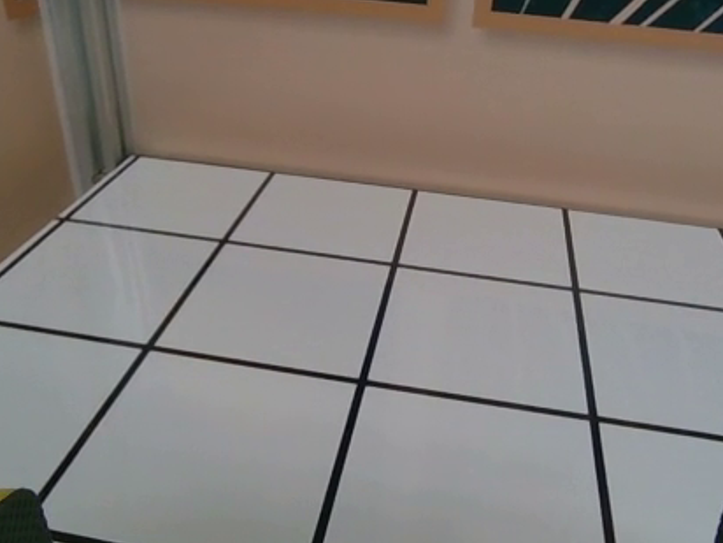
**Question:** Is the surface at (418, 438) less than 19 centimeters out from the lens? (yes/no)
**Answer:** no

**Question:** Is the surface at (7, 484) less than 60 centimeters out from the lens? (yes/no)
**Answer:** yes

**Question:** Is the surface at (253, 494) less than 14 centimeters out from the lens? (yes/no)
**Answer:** no

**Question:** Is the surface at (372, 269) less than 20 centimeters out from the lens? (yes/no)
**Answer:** no

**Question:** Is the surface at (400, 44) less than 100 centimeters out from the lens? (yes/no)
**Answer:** yes

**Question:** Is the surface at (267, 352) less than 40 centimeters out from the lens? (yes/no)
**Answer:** yes

